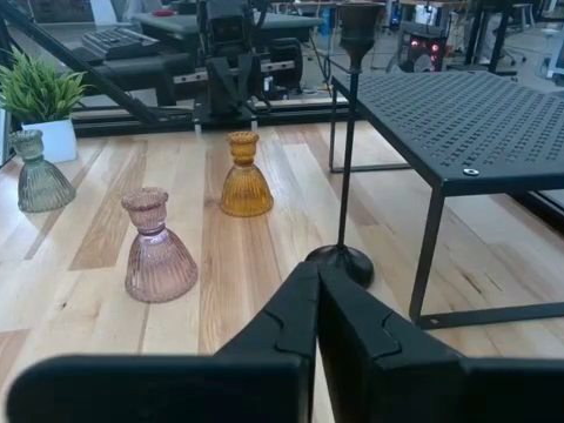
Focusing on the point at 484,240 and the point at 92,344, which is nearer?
the point at 92,344

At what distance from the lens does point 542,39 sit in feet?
12.61

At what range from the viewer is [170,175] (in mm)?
560

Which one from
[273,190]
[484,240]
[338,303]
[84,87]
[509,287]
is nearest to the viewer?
[338,303]

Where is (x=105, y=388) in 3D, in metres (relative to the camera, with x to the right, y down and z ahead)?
(-0.016, 0.016, 0.035)

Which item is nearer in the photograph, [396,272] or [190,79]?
[396,272]

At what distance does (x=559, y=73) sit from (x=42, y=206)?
141.15 inches

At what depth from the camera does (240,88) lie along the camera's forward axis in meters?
0.49

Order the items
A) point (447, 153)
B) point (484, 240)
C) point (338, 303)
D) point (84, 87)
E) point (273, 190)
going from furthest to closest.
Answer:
point (84, 87) → point (273, 190) → point (484, 240) → point (447, 153) → point (338, 303)

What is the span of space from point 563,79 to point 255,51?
3.40 meters

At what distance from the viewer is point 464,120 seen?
13.69 inches

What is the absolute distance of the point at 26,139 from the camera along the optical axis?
454mm

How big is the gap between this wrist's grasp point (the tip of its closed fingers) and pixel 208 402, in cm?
7.6

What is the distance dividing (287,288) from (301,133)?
640 millimetres

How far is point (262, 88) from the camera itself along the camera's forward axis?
0.55 meters

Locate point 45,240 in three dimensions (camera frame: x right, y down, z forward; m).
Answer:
(-0.262, 0.032, 0.420)

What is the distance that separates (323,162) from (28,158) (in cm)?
39.5

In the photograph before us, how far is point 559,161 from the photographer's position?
0.881 ft

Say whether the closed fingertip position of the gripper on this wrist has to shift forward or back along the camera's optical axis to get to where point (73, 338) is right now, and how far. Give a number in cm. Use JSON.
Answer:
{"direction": "forward", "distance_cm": 19.4}

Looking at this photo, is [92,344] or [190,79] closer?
[92,344]

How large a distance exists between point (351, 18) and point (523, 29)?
185.15 inches

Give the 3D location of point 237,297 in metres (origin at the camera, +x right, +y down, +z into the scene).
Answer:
(-0.039, 0.077, 0.343)

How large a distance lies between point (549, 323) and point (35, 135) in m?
0.57

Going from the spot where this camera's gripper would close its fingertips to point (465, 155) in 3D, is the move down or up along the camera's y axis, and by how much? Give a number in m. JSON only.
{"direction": "up", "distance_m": 0.059}

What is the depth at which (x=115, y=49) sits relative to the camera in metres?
0.99

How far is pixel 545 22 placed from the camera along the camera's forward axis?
12.553ft

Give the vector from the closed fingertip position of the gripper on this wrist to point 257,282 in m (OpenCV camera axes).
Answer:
(-0.033, 0.048, 0.251)
